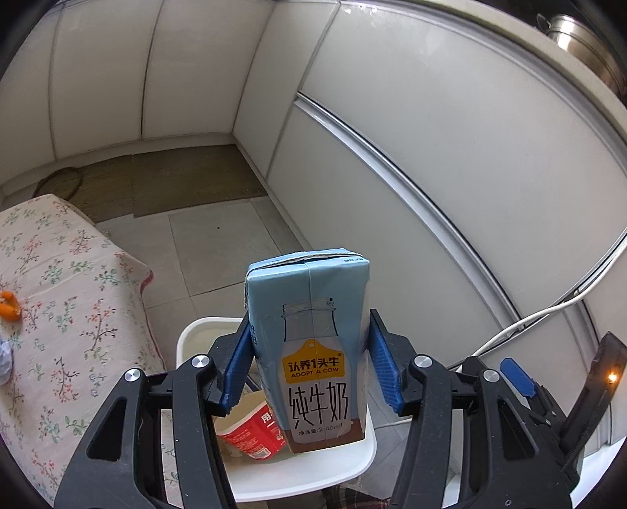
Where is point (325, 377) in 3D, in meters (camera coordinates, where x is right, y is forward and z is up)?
(0.006, 0.101, -0.055)

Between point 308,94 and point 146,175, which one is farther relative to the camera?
point 146,175

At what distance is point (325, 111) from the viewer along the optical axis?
0.49 metres

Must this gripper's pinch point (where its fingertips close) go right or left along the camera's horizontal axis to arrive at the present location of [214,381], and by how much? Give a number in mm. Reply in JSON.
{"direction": "left", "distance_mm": 34}

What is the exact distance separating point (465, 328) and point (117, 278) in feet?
1.79

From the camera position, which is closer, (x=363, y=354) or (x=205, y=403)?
(x=205, y=403)

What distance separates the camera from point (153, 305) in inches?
18.67

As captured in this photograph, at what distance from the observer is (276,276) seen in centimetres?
9.2

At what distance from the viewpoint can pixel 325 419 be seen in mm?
107

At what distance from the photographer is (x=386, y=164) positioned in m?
0.41

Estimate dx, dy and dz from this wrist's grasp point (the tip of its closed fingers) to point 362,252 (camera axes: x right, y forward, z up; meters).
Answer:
(0.106, 0.381, 0.042)

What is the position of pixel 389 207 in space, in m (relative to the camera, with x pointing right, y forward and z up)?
(0.142, 0.430, 0.091)

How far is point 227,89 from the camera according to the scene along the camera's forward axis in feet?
2.42

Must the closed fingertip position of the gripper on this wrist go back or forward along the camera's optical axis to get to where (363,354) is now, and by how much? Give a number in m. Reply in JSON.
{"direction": "back", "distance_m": 0.025}

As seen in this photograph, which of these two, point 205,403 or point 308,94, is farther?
point 308,94

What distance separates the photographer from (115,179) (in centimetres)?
63.2

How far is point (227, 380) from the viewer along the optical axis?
7.1 centimetres

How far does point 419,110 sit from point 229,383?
0.44m

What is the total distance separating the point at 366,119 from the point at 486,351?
486mm

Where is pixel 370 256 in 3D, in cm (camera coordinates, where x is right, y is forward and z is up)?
(11.8, 49.6, 0.0)

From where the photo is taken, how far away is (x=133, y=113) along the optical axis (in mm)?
577

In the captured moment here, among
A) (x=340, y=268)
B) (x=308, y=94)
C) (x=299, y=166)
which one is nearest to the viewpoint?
(x=340, y=268)

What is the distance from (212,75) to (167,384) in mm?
978

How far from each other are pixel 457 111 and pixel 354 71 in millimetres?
244

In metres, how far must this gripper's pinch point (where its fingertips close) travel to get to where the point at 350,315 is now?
0.04

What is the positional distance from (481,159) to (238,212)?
0.70 metres

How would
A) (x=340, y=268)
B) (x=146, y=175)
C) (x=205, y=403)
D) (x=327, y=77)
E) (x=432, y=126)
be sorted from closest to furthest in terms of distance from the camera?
(x=205, y=403) < (x=340, y=268) < (x=432, y=126) < (x=327, y=77) < (x=146, y=175)
